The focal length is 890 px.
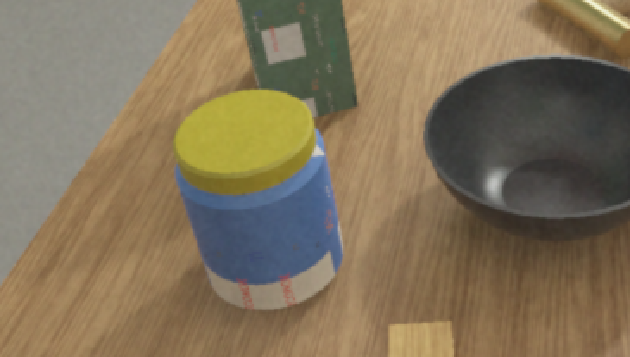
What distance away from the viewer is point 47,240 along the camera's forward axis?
58.7 cm

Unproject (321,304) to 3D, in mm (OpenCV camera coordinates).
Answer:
(5, 71, 508)

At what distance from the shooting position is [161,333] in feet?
1.679

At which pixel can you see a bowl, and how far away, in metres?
(556,145), 0.569 metres

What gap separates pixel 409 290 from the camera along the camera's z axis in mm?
505

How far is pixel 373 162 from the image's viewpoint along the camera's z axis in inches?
23.41

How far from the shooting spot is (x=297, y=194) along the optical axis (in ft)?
1.510

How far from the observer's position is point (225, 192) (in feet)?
1.484

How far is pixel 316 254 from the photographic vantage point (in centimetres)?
49.2

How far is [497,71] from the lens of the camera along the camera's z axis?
56.6cm
